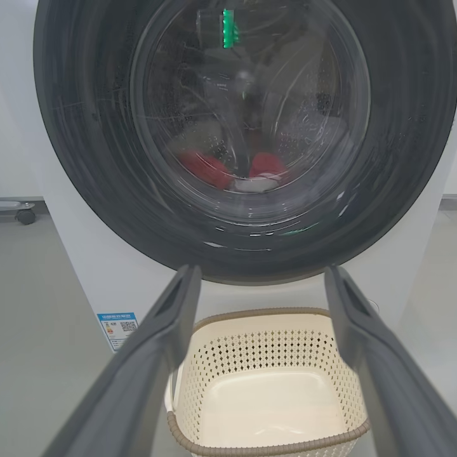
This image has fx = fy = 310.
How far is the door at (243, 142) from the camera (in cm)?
35.1
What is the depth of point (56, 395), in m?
0.527
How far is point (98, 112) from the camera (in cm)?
34.2
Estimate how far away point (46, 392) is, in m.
0.531
